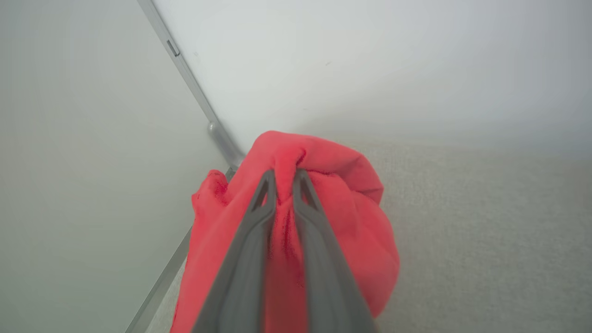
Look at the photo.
**Question:** So which is further, the metal strip at (198, 96) or the pale wall at (370, 69)? Format: JSON
**Answer:** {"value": "metal strip"}

**Question:** So which is further, pixel (214, 23) or pixel (421, 73)? Format: JSON
**Answer:** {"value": "pixel (214, 23)"}

**Question:** So which is further, pixel (490, 132) or pixel (545, 229)? Format: JSON
**Answer:** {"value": "pixel (490, 132)"}

**Question:** What depth would a depth sensor at the camera report for pixel (90, 275), in cm? Format: JSON
**Answer:** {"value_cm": 41.0}

**Question:** Give me the range from the camera to pixel (130, 70). In cm, please. Format: JSON
**Answer:** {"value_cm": 42.0}

**Question:** I'd like the distance from the camera to pixel (101, 101). In cm, please. Format: JSON
**Answer:** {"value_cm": 38.8}

